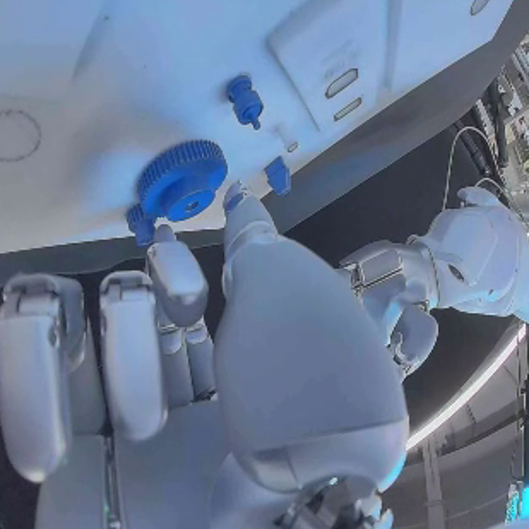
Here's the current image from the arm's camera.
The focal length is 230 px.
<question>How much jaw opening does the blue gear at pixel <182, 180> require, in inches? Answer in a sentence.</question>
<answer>A gripper closing on the blue gear at pixel <182, 180> needs an opening of about 2.2 in.</answer>
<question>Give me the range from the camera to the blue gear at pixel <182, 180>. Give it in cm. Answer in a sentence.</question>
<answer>Measured from the camera, the blue gear at pixel <182, 180> is 13.1 cm away.</answer>
